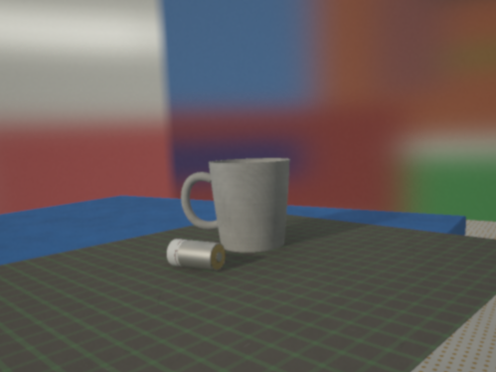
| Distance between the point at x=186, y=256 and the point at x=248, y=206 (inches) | 3.5 |
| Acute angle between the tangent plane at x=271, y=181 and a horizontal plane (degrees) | 85 |
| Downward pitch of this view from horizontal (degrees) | 6 |
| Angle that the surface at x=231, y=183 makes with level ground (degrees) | 85 |
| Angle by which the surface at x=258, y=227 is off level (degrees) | 84 |
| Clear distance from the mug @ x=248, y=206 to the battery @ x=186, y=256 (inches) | 2.0 |
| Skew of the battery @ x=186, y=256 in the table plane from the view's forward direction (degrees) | 59 |
